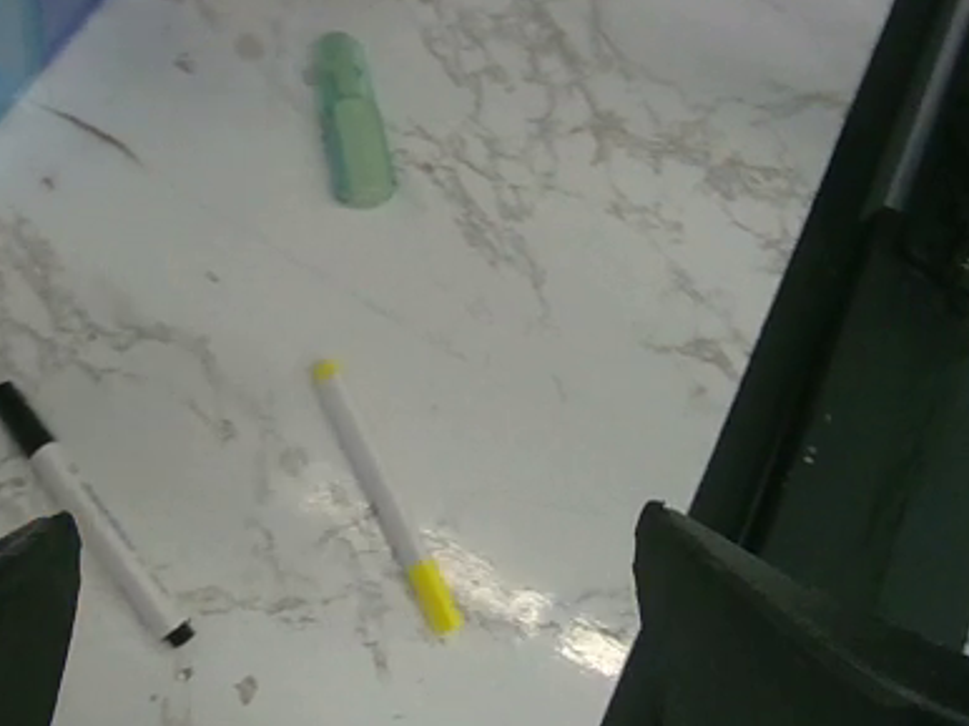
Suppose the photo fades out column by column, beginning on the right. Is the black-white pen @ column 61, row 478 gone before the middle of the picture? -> no
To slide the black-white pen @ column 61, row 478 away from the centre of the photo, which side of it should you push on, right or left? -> right
